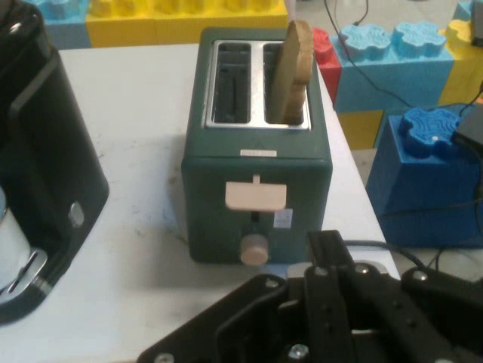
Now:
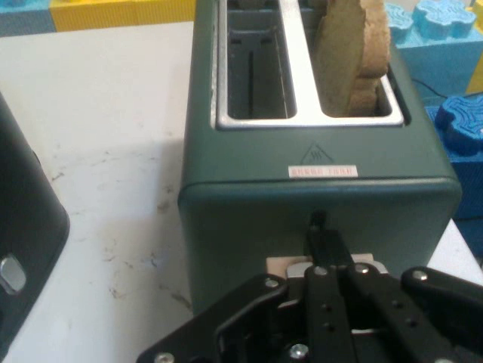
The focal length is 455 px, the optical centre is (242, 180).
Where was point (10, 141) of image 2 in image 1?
[80, 131]
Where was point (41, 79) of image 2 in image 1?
[85, 86]
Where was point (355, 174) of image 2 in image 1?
[275, 155]
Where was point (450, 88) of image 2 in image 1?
[423, 101]
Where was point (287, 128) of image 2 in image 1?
[243, 129]
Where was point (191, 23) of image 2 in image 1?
[199, 45]
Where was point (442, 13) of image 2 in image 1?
[417, 35]
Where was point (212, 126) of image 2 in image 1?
[202, 126]
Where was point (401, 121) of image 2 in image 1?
[309, 127]
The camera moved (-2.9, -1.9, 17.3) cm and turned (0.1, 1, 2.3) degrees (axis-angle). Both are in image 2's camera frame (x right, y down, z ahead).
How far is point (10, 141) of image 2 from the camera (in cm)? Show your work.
Same point in image 1: (80, 131)
Lens distortion: small
Corrected for the turn = (80, 131) rotated by (-0.1, -1, -2.3) degrees = (69, 138)
Parallax in x = 69 - 10 = 59 px
Pixels from centre = 69 - 242 = -173 px
Depth = (focal length × move right - pixels from centre × move ahead) / parallax = (455 × (-2.9) - (-173) × 17.3) / 59 = (-1319.5 - (-2992.9)) / 59 = 1673.4 / 59 = 28.4 cm
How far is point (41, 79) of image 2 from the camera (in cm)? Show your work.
Same point in image 1: (85, 86)
Lens distortion: small
Corrected for the turn = (85, 86) rotated by (-0.1, -1, -2.3) degrees = (72, 93)
Parallax in x = 72 - 41 = 31 px
Pixels from centre = 72 - 242 = -170 px
Depth = (focal length × move right - pixels from centre × move ahead) / parallax = (455 × (-2.9) - (-170) × 17.3) / 31 = (-1319.5 - (-2941)) / 31 = 1621.5 / 31 = 52.3 cm
